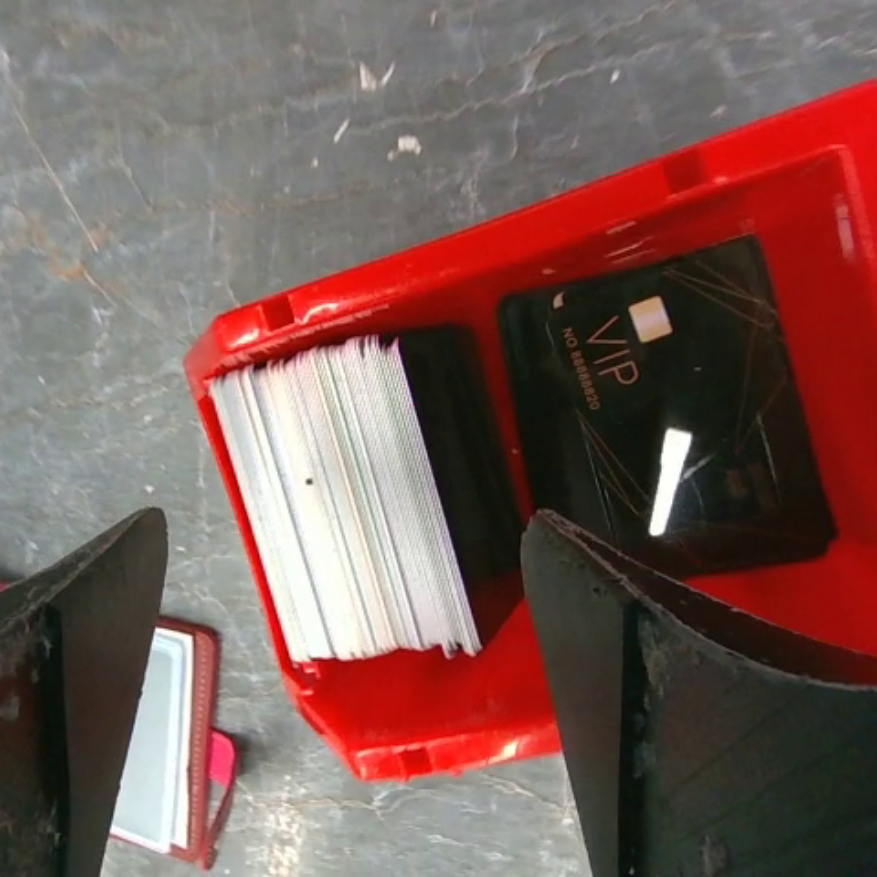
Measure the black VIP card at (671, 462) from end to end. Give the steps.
Real span ≈ 8.8 cm
Edges: (624, 273), (699, 573)
Apparent span = √((699 − 624)² + (573 − 273)²) = 309 px
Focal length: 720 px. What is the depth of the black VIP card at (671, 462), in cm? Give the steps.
Depth = focal length × real span ÷ apparent span = 720 × 8.8 ÷ 309 = 20.5 cm
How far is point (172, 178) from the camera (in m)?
0.254
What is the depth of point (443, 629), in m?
0.190
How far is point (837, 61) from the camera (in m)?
0.191
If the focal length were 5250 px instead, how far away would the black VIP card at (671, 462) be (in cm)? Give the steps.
Depth = focal length × real span ÷ apparent span = 5250 × 8.8 ÷ 309 = 149.5 cm
